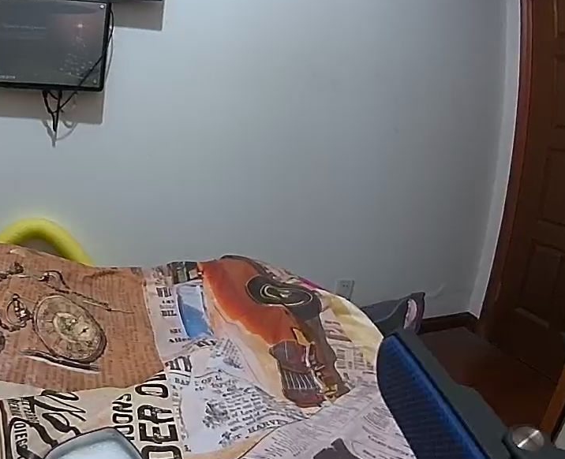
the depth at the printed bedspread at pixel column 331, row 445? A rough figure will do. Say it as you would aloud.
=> forty-nine centimetres
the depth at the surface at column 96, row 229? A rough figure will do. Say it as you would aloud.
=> one hundred fifty-four centimetres
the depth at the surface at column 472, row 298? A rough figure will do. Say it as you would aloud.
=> two hundred forty-four centimetres
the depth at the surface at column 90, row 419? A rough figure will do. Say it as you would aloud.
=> forty-seven centimetres
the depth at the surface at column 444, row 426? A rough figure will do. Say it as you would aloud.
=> nine centimetres
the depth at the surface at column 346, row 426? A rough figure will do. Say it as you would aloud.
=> fifty-three centimetres
